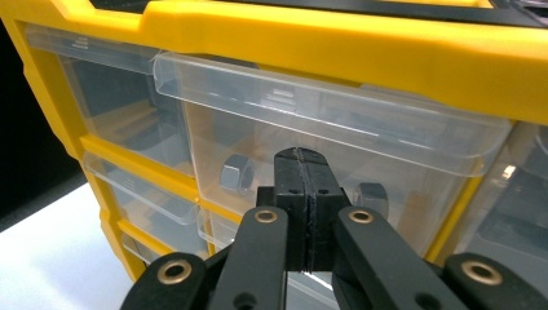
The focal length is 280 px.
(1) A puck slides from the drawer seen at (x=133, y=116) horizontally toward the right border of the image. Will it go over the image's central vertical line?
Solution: yes
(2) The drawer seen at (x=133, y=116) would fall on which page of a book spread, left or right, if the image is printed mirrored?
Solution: right
